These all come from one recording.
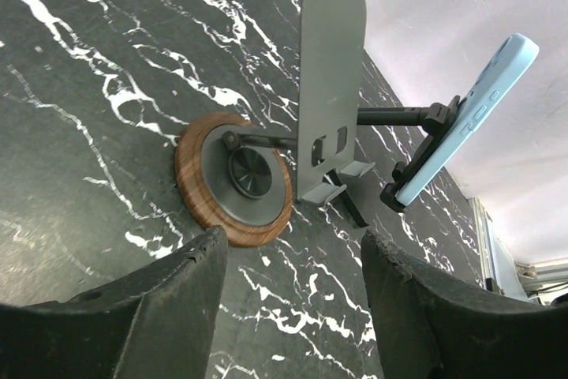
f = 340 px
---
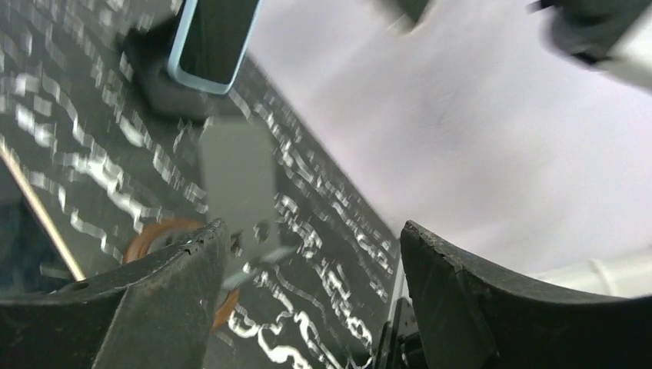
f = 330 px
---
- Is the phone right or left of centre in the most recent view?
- Left.
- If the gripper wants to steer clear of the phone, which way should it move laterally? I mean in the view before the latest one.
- Left.
